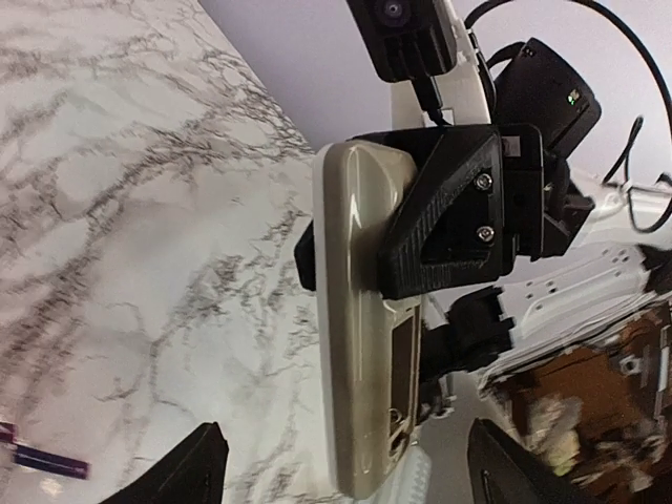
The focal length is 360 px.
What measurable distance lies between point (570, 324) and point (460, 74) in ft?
2.10

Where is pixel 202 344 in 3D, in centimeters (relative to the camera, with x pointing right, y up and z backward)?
(-10.2, -6.2, -24.0)

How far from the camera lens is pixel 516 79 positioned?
17.7 centimetres

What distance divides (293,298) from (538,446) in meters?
1.97

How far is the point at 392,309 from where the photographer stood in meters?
0.11

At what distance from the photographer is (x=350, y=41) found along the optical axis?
513 millimetres

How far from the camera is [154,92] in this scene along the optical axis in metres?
0.31

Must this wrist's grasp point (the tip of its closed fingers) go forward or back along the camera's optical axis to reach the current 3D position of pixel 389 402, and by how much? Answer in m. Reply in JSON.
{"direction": "forward", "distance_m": 0.021}

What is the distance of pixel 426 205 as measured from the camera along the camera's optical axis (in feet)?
0.34

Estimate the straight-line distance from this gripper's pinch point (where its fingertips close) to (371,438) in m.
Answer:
0.02

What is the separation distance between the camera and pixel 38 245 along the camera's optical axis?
0.17 meters

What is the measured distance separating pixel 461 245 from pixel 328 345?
0.231ft

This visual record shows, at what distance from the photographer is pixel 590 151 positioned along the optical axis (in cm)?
49.4

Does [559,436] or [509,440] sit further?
[559,436]

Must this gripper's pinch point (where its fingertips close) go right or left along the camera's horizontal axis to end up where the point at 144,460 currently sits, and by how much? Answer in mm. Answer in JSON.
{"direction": "left", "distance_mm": 118}

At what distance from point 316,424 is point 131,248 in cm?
21.0

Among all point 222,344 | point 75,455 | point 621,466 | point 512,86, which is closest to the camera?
point 75,455

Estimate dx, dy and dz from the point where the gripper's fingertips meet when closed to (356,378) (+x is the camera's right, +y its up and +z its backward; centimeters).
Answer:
(0.3, 1.7, -1.1)

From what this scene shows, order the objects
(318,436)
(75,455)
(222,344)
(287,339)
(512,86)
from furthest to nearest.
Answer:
1. (287,339)
2. (318,436)
3. (222,344)
4. (512,86)
5. (75,455)

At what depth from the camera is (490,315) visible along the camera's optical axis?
0.40 metres

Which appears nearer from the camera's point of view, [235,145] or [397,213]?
[397,213]

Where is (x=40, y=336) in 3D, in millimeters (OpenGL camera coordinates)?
(-171, -44, -147)

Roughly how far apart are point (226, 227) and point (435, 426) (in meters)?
0.38

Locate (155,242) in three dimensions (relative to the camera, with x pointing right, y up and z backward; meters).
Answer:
(-0.143, 0.013, -0.247)

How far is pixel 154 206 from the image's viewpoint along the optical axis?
260 mm

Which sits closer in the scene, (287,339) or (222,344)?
(222,344)

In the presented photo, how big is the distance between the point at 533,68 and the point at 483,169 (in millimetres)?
108
